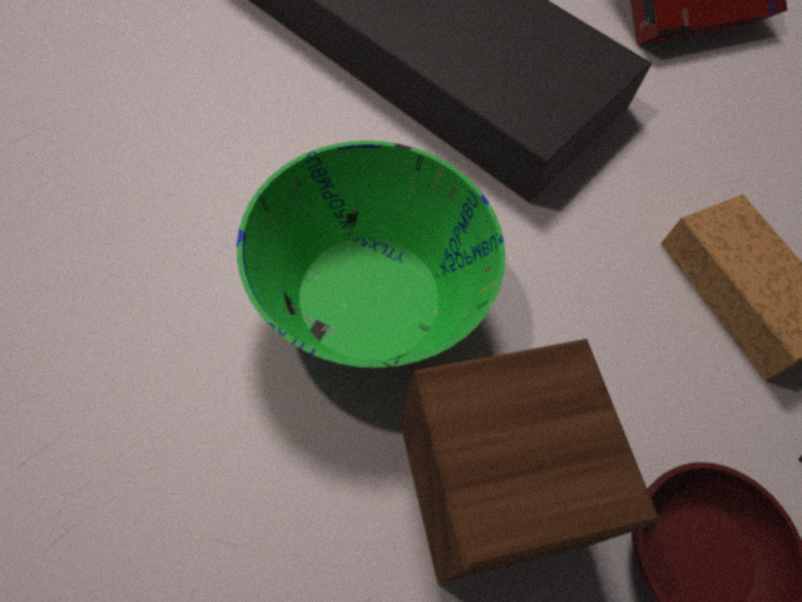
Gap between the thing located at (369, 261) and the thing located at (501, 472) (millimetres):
8
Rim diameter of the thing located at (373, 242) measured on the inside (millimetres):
98
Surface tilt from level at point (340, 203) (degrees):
66
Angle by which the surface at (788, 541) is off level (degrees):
81
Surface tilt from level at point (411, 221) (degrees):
66
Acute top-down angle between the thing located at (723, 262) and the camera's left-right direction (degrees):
65
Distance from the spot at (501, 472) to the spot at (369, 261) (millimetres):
128
